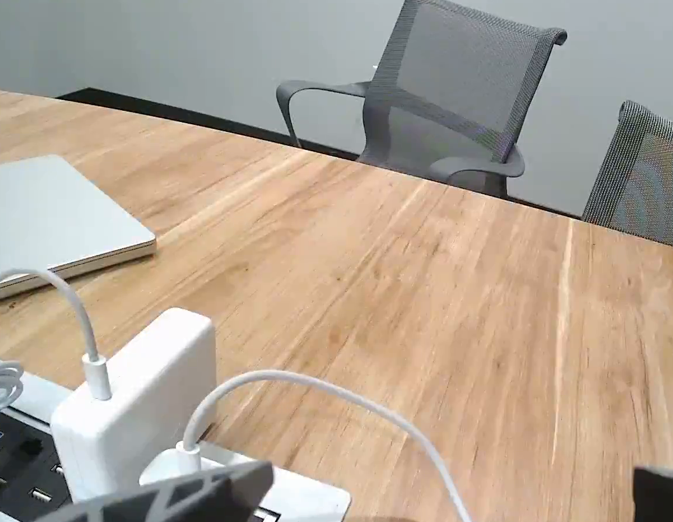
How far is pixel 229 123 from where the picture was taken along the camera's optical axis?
282.9 cm

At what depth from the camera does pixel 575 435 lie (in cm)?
35.3

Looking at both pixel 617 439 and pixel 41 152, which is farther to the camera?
pixel 41 152

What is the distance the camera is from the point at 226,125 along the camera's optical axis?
2.83m

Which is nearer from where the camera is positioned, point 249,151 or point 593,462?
point 593,462

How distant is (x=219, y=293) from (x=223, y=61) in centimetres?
247.1

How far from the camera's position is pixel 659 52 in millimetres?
1977

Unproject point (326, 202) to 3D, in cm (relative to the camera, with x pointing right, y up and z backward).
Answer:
(-1.4, 6.6, -64.0)

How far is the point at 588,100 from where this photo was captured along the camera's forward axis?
214.9 centimetres

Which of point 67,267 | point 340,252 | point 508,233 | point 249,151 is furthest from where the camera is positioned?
point 249,151

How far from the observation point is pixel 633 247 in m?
0.65

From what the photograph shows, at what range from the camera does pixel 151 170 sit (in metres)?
0.66

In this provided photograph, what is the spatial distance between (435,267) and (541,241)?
0.536 ft

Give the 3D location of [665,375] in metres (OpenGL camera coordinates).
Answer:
(0.270, -0.092, -0.422)

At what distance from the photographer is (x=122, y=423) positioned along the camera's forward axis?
0.24 metres

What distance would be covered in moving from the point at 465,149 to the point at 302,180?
0.73 meters

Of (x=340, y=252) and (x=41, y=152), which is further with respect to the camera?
(x=41, y=152)

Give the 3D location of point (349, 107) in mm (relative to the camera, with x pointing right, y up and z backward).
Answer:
(48, 685, -2576)

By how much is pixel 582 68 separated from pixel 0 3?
9.042 ft

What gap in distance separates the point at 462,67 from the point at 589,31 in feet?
3.66

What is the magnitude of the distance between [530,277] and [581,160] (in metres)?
1.94

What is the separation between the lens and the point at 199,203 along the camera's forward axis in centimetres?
59.7

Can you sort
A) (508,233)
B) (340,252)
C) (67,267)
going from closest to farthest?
1. (67,267)
2. (340,252)
3. (508,233)
